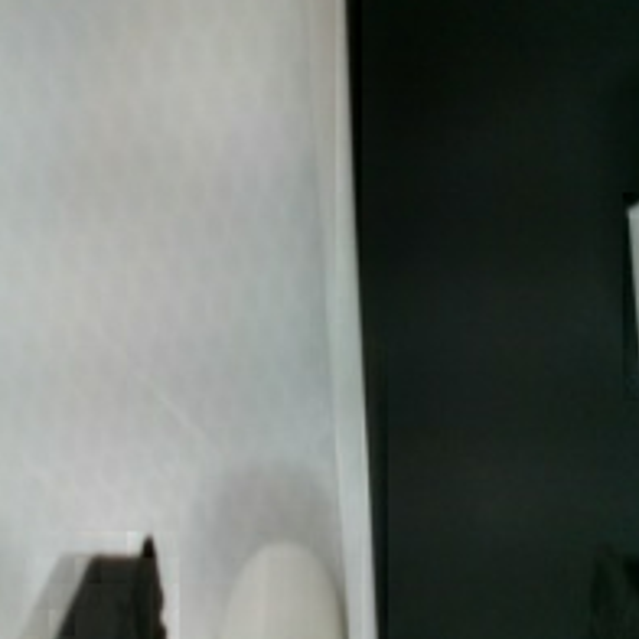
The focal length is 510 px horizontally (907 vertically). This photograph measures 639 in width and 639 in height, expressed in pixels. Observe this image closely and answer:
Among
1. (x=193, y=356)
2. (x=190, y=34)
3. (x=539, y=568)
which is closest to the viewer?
(x=190, y=34)

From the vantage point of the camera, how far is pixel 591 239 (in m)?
0.138

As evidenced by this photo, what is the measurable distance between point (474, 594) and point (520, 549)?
1.7 cm

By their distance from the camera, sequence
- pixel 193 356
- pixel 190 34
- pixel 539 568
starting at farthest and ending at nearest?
pixel 539 568
pixel 193 356
pixel 190 34

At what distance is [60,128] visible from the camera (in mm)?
125

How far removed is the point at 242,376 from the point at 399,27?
0.217ft

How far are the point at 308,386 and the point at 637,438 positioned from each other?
0.328 feet

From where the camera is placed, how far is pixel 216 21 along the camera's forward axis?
4.73 inches

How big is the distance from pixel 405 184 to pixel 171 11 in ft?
0.200

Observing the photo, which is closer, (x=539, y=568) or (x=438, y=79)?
(x=438, y=79)

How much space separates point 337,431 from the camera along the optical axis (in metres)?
0.149

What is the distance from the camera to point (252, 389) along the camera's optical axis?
0.144 meters

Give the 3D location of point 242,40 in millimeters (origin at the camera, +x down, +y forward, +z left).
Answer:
(-37, 122, 18)

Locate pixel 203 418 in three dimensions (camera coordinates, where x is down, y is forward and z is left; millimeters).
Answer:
(16, 146, 32)

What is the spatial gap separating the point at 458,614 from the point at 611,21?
4.22 inches

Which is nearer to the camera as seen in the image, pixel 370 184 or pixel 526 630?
pixel 370 184

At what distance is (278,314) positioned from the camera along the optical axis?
5.47 inches

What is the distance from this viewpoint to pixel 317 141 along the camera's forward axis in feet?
0.422

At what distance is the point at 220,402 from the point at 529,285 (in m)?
0.088

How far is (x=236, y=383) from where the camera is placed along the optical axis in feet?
0.471

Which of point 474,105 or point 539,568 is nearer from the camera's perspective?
point 474,105

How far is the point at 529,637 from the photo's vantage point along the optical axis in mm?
169

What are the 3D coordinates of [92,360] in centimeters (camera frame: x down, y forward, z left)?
(0.6, 14.1, 6.0)
